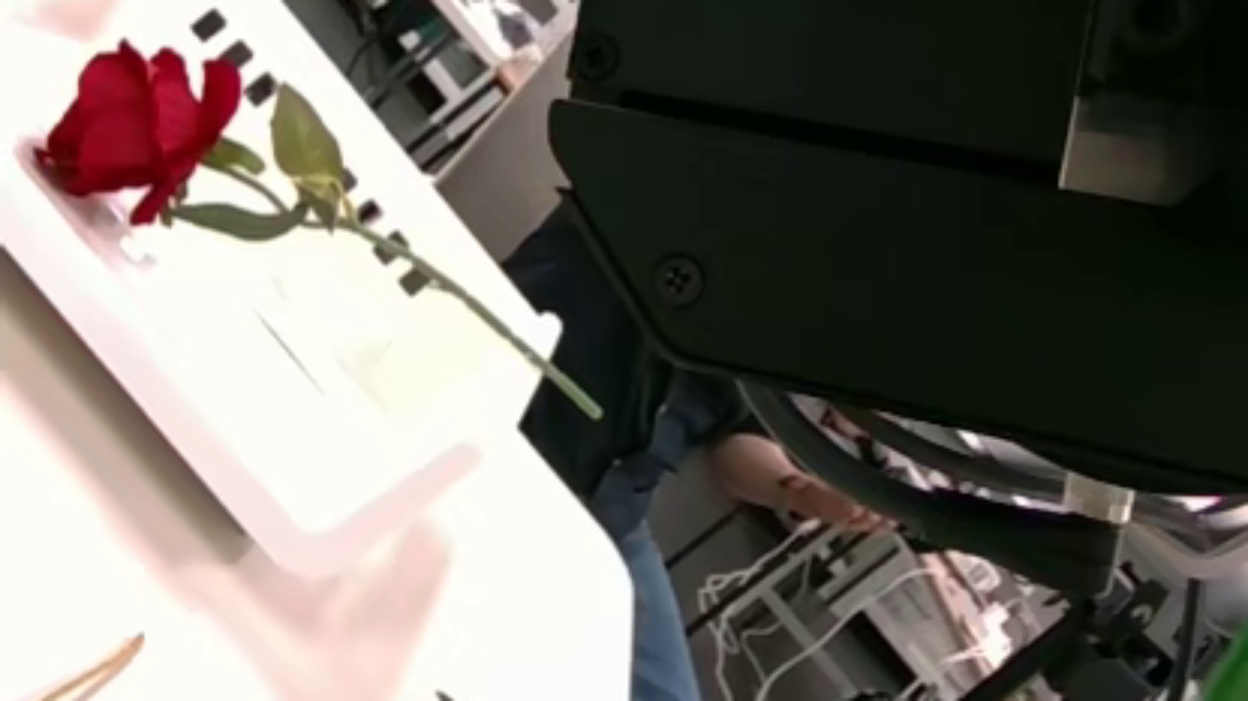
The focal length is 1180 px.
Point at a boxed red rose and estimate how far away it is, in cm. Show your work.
Location: (136, 118)
Edge pixels: (98, 196), (179, 58)
Apparent size = √((179 − 98)² + (196 − 58)²) = 160 px
True size ≈ 7.5 cm
Depth = focal length × true size / apparent size = 1180 × 7.5 / 160 = 55.3 cm
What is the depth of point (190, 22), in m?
0.714
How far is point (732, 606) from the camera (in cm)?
386.0
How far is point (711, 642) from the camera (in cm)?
363.0
